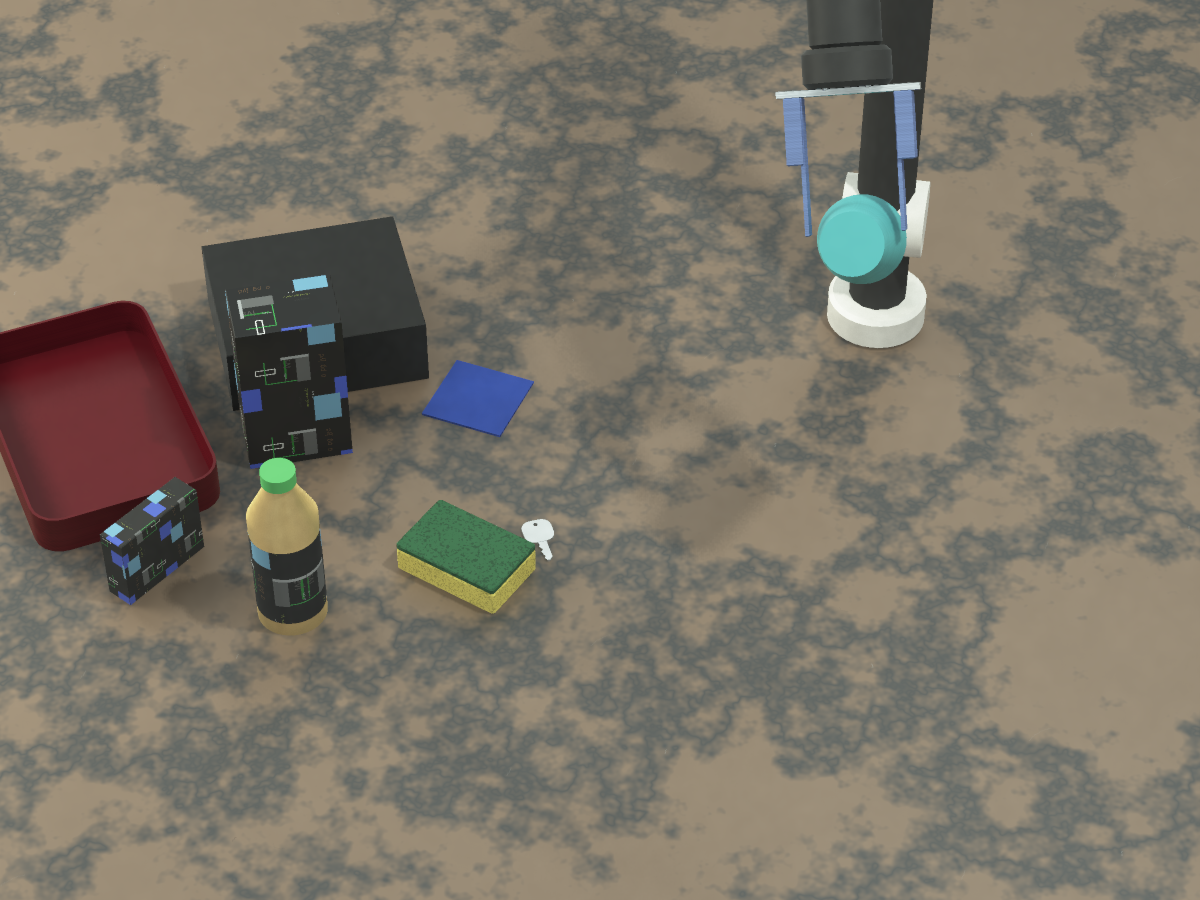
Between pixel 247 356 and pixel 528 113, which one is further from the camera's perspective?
pixel 528 113

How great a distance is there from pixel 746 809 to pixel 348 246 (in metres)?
0.728

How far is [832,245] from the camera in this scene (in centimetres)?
229.5

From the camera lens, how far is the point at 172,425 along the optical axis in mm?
2707

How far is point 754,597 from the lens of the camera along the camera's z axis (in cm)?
255.4

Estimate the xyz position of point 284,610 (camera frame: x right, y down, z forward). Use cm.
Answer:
(-27.1, 13.8, 250.1)

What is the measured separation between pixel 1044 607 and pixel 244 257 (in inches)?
32.55

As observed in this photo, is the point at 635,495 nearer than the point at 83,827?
No

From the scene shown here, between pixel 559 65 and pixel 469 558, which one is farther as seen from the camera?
pixel 559 65

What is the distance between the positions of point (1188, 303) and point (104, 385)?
1.045 meters

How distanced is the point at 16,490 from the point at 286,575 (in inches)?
12.67

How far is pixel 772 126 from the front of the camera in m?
3.032

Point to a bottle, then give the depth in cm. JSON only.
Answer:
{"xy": [286, 552], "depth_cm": 245.1}

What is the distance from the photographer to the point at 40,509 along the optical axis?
2.629 metres

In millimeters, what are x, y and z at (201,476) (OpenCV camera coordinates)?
(-363, 24, 2659)

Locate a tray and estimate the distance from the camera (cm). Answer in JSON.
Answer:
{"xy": [95, 422], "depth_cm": 271.1}

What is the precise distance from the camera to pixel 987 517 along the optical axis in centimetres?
262.4

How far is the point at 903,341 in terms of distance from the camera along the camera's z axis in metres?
2.784

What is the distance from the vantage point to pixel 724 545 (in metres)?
2.600
